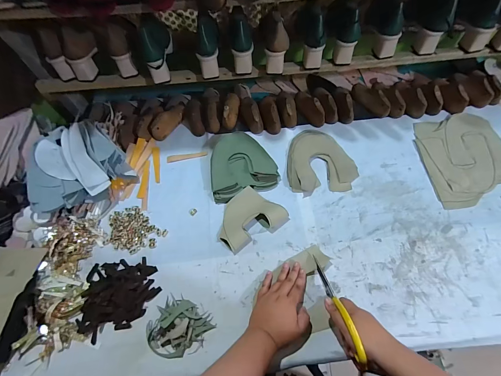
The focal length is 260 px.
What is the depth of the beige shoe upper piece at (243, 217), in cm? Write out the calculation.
Edge pixels: (230, 250), (282, 206)
Physical size ~ 16.1 cm
Size in the image = sqrt((282 - 230)**2 + (250 - 206)**2) = 68 px
Distance from the camera = focal length * physical size / size in the image = 260 * 16.1 / 68 = 61.6 cm
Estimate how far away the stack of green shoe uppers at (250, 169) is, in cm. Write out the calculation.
Edge pixels: (225, 134), (225, 203)
Physical size ~ 18.2 cm
Size in the image = 203 - 134 = 69 px
Distance from the camera = focal length * physical size / size in the image = 260 * 18.2 / 69 = 68.6 cm
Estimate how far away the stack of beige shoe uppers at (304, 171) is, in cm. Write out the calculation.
Edge pixels: (286, 167), (357, 167)
Physical size ~ 18.5 cm
Size in the image = 357 - 286 = 71 px
Distance from the camera = focal length * physical size / size in the image = 260 * 18.5 / 71 = 67.7 cm
